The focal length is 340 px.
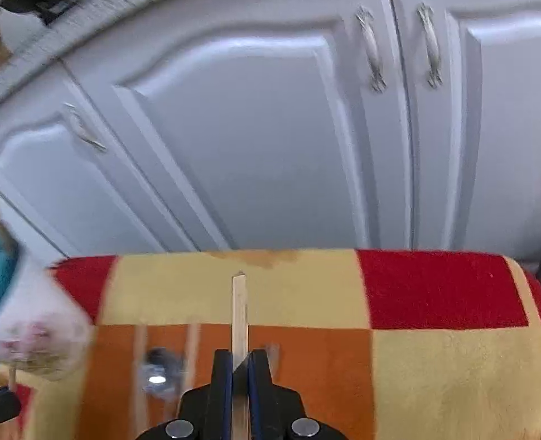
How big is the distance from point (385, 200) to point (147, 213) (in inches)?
18.13

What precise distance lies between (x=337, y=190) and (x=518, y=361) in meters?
0.405

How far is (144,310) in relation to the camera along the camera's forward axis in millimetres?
307

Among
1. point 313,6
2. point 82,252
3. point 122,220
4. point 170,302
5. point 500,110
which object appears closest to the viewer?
point 170,302

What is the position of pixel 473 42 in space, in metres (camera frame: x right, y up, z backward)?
(0.246, 0.220, -0.320)

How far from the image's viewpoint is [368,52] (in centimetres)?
36.4

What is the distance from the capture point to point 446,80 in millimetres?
370

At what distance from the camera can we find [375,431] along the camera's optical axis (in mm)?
183

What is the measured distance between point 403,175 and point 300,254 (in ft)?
0.961

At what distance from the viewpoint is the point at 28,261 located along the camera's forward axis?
24.7cm

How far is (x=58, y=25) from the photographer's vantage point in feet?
1.118

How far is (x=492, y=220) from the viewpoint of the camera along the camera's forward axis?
52.6 cm

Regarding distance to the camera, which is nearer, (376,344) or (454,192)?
(376,344)

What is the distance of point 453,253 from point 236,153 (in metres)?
0.363

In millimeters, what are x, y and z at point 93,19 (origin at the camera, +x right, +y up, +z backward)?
(-208, 264, -339)

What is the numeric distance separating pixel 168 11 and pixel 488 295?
44.1cm

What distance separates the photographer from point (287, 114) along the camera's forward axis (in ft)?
1.509

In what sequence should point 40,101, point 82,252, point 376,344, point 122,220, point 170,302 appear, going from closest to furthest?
point 376,344, point 170,302, point 40,101, point 122,220, point 82,252

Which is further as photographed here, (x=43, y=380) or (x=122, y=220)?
(x=122, y=220)

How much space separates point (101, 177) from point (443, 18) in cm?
62.0

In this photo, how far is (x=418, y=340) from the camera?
0.709 ft

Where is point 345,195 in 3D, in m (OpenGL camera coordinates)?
(0.124, 0.043, -0.559)

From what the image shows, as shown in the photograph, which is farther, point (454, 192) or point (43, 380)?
point (454, 192)
